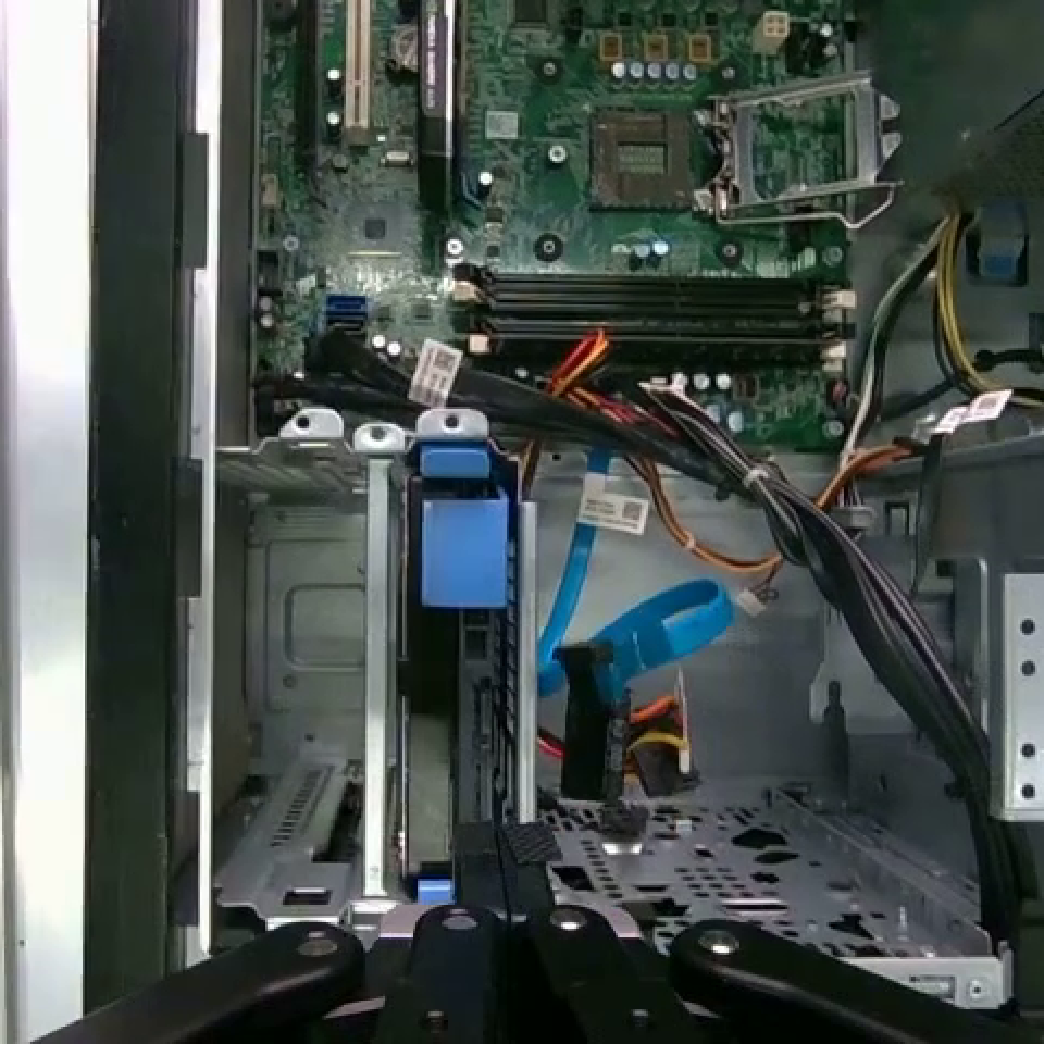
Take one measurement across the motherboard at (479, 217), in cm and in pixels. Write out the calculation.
Physical span ≈ 24.4 cm
Endpoints: (257, 213), (848, 225)
Span in the image = √((848 - 257)² + (225 - 213)²) = 591 px
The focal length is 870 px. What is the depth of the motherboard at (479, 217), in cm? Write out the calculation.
Distance = focal length · physical span / span in the image = 870 · 24.4 / 591 = 35.9 cm
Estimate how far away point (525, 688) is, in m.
0.22
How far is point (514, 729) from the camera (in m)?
0.22
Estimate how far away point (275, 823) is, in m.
0.27
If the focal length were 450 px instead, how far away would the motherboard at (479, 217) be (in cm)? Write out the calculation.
Distance = focal length · physical span / span in the image = 450 · 24.4 / 591 = 18.6 cm
